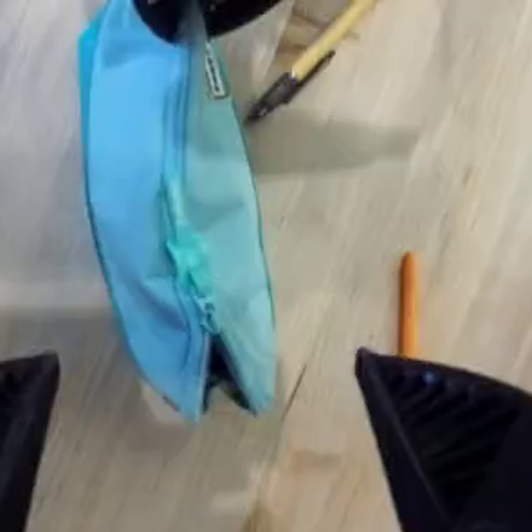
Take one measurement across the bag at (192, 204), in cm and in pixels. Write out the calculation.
Real size ~ 8.4 cm
Edges: (91, 220), (255, 195)
Size in pixels = sqrt((255 - 91)**2 + (220 - 195)**2) = 166 px
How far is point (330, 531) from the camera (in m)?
0.42
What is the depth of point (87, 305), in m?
0.38
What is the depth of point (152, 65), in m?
0.31
